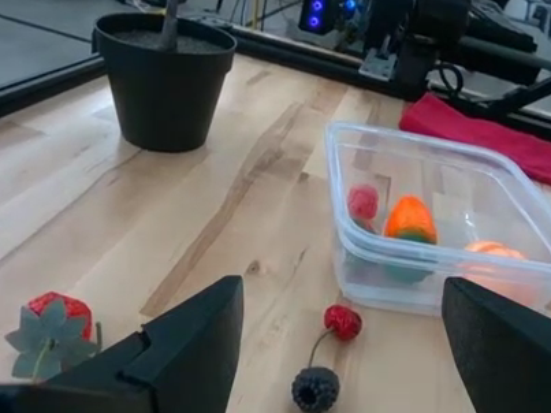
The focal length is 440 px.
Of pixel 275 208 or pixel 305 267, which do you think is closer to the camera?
pixel 305 267

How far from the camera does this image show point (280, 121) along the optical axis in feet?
1.70

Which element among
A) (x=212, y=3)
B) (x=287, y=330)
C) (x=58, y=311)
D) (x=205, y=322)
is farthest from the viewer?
(x=212, y=3)

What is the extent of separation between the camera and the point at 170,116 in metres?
0.40

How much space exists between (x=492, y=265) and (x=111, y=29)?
0.37 metres

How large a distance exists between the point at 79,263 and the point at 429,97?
0.56 m

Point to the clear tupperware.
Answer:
(454,220)

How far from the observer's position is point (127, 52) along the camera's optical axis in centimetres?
35.9

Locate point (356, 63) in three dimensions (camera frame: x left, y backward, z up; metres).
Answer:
(-0.133, -0.723, 0.233)

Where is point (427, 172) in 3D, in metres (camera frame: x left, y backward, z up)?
(-0.140, -0.400, 0.031)

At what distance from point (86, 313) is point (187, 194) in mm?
159

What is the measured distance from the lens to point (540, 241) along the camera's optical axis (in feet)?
1.03

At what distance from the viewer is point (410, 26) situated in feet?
2.06

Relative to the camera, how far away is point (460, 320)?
3.69 inches

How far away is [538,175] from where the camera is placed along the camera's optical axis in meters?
0.53

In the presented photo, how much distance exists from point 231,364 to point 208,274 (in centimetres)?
20.8

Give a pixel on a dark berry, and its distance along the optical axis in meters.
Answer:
[315,390], 0.220 meters

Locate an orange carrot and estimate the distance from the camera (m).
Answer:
(409,220), 0.334 m

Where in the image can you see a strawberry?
(365, 204)

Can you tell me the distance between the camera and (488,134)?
0.61 metres

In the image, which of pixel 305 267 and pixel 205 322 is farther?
pixel 305 267
